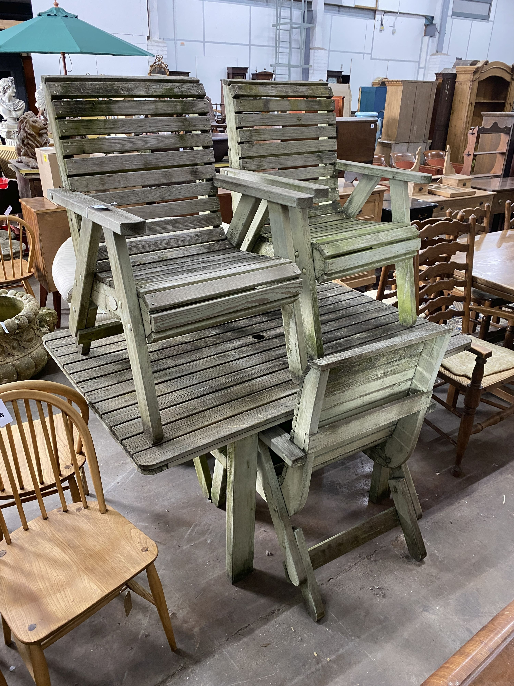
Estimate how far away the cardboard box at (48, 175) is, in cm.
319.9
